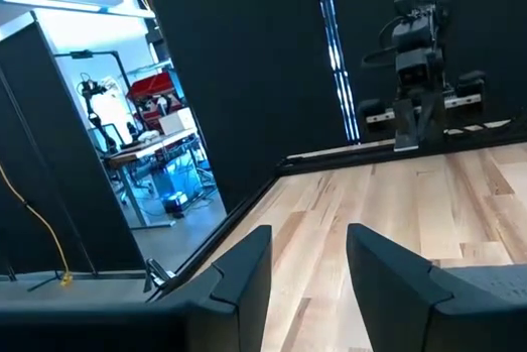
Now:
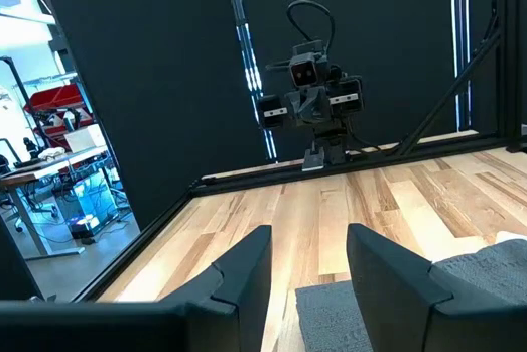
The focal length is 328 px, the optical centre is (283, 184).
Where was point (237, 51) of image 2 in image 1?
[320, 28]
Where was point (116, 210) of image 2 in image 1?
[201, 188]
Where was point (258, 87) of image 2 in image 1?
[342, 65]
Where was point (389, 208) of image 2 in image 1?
[501, 192]
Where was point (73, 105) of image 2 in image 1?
[165, 91]
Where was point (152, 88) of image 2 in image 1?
[238, 71]
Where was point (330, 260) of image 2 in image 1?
[433, 244]
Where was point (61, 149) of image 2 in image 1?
[156, 132]
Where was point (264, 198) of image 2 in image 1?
[354, 178]
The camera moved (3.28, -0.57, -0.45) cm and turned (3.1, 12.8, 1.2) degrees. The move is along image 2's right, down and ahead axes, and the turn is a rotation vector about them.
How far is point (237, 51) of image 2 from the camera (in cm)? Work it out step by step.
Same point in image 1: (320, 28)
Lens distortion: small
Without the rotation = (320, 28) rotated by (-3.1, -12.8, -1.2) degrees = (243, 49)
Parallax in x = 243 − 237 = 6 px, too small to triangulate
Depth ≈ 142.0 cm
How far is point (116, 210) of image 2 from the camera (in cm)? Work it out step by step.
Same point in image 1: (201, 188)
Lens distortion: small
Without the rotation = (201, 188) rotated by (-3.1, -12.8, -1.2) degrees = (117, 210)
Parallax in x = 117 − 116 = 1 px, too small to triangulate
Depth ≈ 368.1 cm
